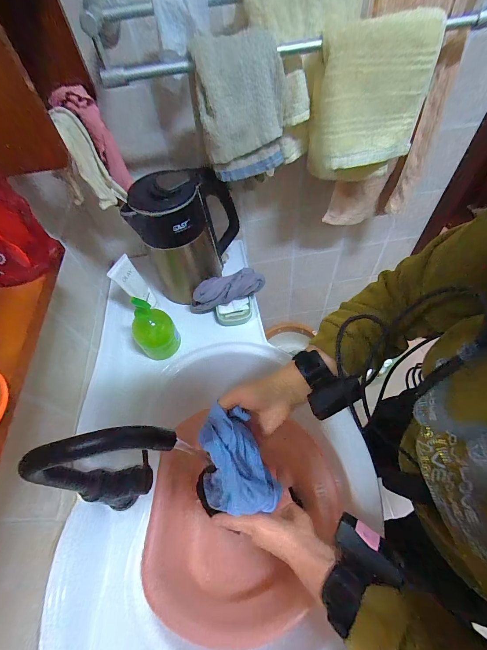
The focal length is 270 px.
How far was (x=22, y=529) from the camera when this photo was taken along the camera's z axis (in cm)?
33.5

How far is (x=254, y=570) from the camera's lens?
45.0 centimetres

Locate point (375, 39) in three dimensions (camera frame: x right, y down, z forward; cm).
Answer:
(19.3, -41.1, 41.8)

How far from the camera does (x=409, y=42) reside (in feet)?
1.395

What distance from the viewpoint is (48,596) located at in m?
0.362

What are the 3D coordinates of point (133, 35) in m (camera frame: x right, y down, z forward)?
(-0.175, -0.461, 0.464)

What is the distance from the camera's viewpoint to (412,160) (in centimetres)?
57.1

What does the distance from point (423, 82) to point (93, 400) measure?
2.599 feet

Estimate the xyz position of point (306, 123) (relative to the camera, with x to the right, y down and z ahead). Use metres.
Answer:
(0.109, -0.342, 0.487)

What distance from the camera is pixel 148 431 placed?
0.899ft

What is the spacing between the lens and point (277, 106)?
1.477 ft

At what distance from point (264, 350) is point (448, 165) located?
667 millimetres

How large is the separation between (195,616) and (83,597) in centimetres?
16.2

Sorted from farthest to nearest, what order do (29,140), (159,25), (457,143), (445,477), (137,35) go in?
1. (457,143)
2. (137,35)
3. (159,25)
4. (29,140)
5. (445,477)

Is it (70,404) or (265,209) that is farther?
(265,209)

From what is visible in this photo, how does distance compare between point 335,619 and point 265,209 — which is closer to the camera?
point 335,619

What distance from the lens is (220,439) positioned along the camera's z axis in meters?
0.337

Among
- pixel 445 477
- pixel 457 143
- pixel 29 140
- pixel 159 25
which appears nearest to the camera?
pixel 445 477

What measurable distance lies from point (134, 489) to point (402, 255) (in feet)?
3.246

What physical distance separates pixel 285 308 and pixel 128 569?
88.9 centimetres

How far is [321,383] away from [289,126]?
436 mm

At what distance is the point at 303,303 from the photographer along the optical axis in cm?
108.8

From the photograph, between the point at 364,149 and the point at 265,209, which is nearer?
the point at 364,149
